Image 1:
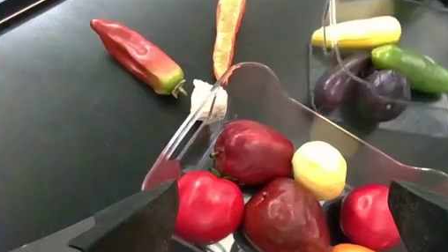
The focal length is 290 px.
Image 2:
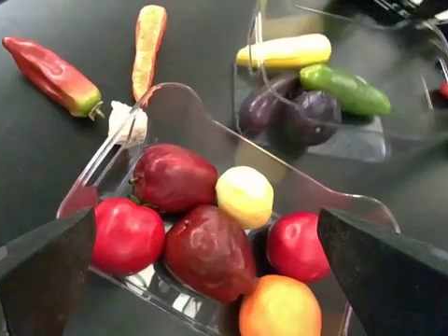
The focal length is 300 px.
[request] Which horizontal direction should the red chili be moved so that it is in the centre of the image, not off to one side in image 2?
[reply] right
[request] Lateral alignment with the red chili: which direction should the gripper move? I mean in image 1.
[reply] left
